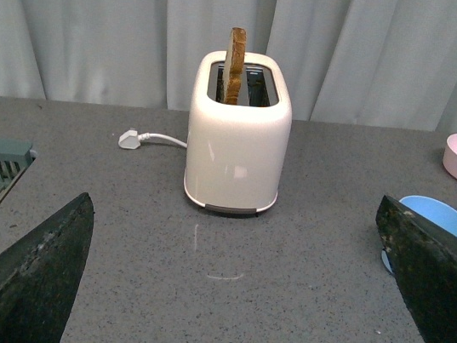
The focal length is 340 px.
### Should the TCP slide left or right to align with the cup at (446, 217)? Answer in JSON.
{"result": "right"}

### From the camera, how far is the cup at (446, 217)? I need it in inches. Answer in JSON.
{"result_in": 15.8}

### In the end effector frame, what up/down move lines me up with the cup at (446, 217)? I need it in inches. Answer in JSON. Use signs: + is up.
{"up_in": -8.3}

